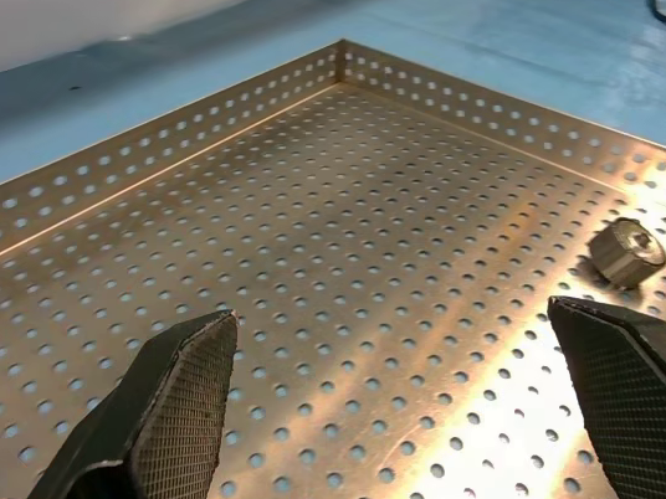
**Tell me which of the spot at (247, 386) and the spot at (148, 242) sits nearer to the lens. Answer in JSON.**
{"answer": "spot at (247, 386)"}

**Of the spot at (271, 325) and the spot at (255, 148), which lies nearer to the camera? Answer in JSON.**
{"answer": "spot at (271, 325)"}

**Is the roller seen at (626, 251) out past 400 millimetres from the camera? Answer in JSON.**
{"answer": false}

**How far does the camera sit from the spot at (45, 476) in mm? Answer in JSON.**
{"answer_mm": 61}

